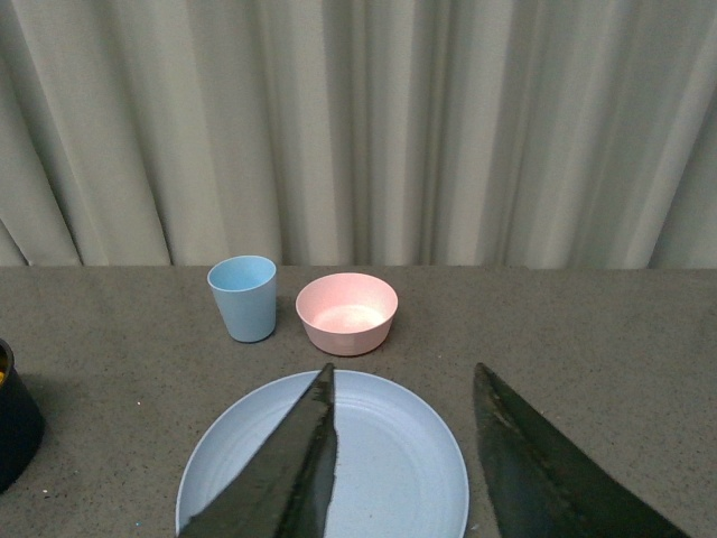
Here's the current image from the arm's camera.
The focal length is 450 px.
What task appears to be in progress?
Possibly arranging or clearing tableware

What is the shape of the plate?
The plate is round.

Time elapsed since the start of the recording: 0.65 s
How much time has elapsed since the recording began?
0.65 s

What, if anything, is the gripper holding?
Nothing; it is empty

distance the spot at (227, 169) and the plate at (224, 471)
approx. 15.1 inches

